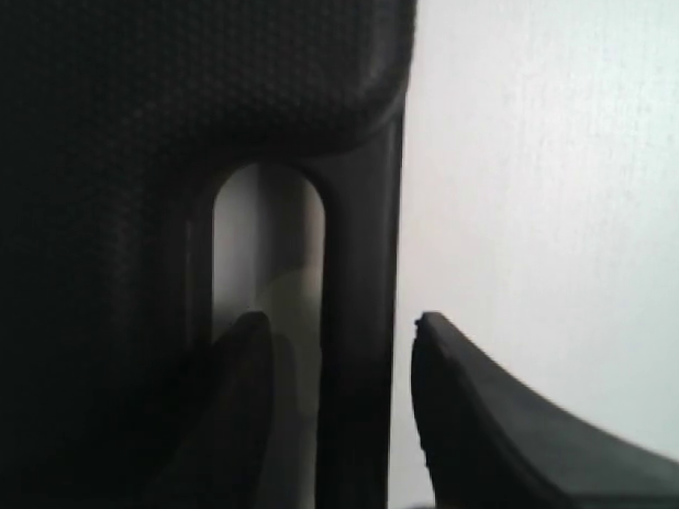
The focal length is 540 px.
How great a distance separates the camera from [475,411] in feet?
0.260

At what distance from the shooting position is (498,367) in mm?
93

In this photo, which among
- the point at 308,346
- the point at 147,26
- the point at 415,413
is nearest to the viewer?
the point at 147,26

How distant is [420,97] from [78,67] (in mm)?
79

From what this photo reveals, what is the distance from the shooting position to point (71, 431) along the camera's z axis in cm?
8.2

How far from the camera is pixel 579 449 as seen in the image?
6.7 cm

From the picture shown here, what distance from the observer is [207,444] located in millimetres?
70

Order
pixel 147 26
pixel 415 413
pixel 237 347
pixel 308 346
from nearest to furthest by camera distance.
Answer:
pixel 147 26
pixel 237 347
pixel 415 413
pixel 308 346

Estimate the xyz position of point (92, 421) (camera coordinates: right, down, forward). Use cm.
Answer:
(-3.7, 2.5, 8.2)

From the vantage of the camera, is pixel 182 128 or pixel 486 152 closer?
pixel 182 128

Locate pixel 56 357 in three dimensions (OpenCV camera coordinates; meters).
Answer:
(-0.041, 0.015, 0.080)

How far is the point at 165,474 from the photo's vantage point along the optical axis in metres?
0.059

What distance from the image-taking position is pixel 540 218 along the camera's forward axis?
0.442 ft

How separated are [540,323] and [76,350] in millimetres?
107

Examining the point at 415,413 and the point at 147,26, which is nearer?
the point at 147,26

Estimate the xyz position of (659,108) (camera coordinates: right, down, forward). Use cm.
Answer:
(7.7, -3.5, 13.1)

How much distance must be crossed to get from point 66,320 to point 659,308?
0.135 meters

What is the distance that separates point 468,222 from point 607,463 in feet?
0.256

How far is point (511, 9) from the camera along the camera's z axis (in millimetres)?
126

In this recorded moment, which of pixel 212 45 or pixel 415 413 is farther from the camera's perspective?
pixel 415 413

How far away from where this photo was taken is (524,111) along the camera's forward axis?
130 millimetres

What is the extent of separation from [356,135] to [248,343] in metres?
0.044

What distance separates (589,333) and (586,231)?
0.026 meters
